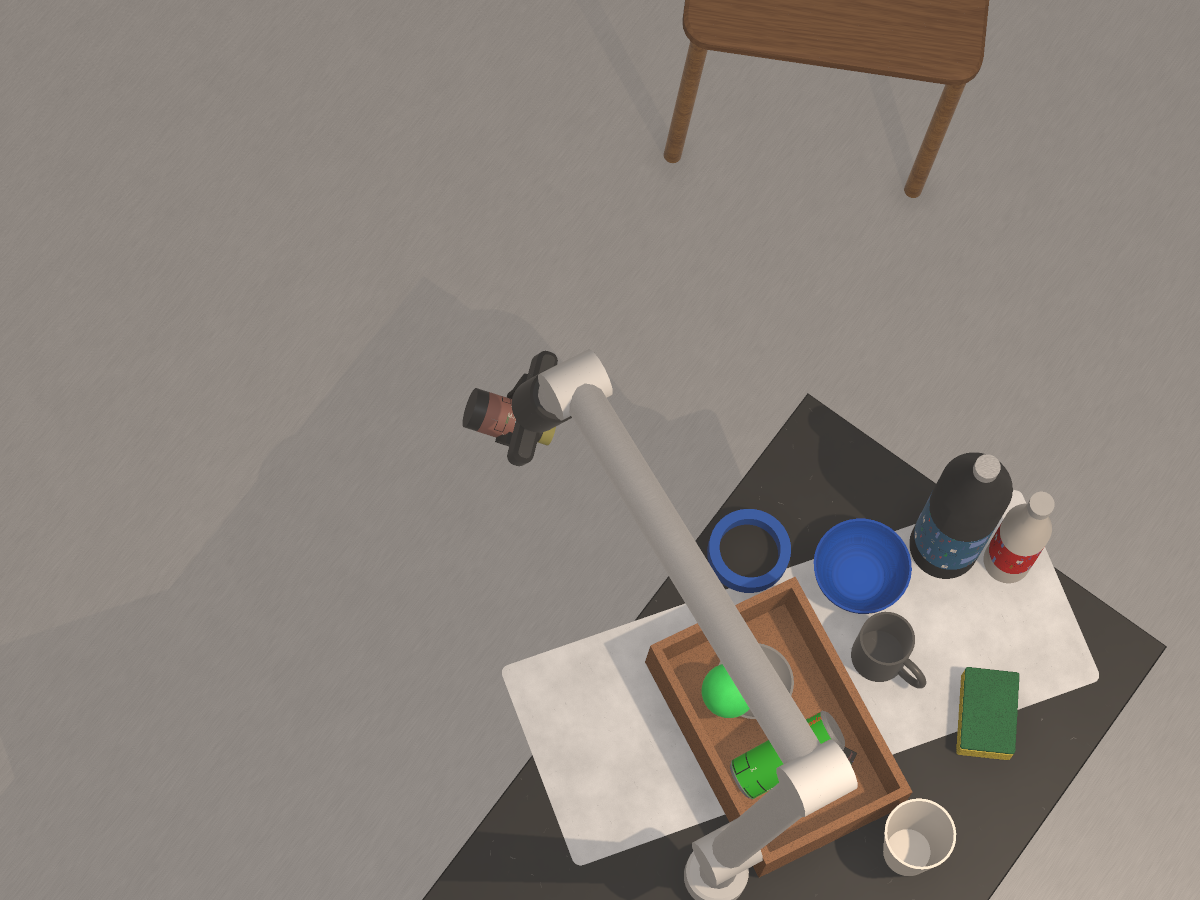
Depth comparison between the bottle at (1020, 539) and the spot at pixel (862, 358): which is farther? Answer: the spot at pixel (862, 358)
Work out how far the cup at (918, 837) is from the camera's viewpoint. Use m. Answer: around 4.55 meters
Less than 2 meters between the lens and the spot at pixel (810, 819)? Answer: no
